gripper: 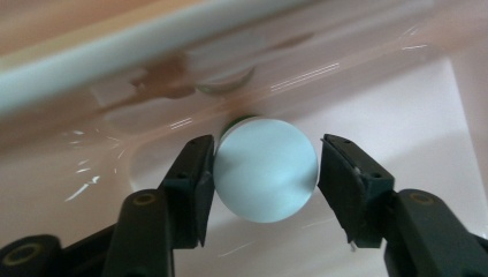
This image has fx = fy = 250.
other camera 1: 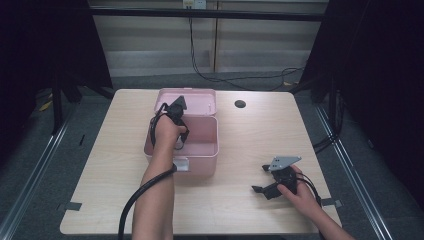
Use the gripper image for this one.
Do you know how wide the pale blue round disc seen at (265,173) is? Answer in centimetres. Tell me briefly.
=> Just about 3.8 cm.
